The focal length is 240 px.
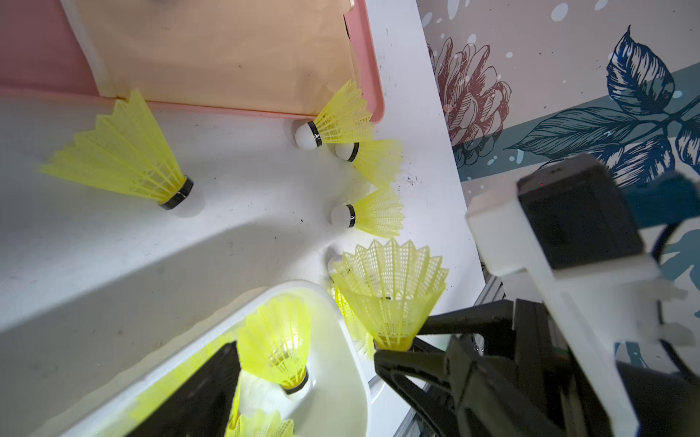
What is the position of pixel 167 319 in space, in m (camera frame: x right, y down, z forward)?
(-0.130, 0.072, 0.177)

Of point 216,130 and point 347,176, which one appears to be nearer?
point 216,130

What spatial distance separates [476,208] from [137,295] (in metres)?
0.215

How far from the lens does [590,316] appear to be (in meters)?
0.089

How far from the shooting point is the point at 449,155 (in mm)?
513

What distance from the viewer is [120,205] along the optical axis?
0.549ft

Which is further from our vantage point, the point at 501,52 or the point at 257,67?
the point at 501,52

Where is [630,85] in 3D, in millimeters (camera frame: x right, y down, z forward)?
(457, -194, 392)

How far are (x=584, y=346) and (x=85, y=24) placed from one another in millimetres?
296

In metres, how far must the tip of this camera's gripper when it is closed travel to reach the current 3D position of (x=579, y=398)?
0.098

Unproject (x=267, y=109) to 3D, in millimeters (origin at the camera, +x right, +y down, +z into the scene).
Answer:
(-77, -95, 238)

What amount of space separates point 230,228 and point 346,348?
0.453 ft

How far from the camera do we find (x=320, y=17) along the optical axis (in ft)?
0.929

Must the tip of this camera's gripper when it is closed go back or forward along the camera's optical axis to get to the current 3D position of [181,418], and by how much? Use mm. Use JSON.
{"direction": "back", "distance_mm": 32}

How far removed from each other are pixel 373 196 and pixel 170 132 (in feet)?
0.657

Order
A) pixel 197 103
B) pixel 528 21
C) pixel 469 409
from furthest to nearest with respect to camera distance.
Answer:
1. pixel 528 21
2. pixel 197 103
3. pixel 469 409

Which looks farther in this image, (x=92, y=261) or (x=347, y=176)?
(x=347, y=176)

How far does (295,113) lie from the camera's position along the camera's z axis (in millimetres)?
260

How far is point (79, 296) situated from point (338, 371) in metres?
0.196

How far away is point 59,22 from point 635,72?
26.99 inches

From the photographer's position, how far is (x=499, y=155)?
55.0cm

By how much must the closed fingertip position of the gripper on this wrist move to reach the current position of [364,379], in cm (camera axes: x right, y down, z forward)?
(1.5, 8.3, 11.5)

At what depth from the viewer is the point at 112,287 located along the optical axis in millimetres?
160

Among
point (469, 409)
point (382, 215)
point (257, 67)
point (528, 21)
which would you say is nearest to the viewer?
point (469, 409)

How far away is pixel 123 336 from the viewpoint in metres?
0.161

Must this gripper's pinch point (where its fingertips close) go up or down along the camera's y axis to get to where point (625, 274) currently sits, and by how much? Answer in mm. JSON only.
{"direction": "up", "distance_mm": 32}

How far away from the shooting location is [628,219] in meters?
0.077
